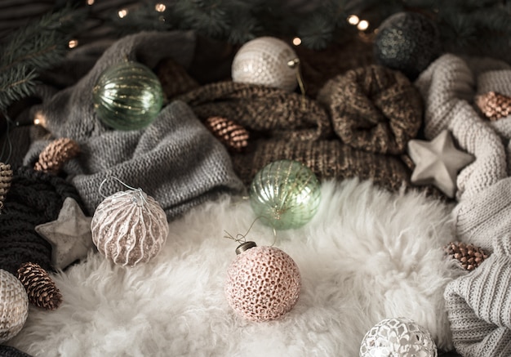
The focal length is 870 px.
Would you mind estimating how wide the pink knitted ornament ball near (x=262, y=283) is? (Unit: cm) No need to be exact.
That'd be about 8 cm.
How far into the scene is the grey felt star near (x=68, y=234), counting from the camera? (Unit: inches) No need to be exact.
Somewhere near 37 in.
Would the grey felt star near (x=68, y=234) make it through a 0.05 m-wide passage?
No.
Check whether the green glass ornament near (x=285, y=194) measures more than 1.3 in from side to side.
Yes.
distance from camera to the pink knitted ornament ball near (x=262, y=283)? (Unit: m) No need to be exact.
Maybe 0.87 m.
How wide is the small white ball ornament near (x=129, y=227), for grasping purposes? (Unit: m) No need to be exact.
It's about 0.08 m across.
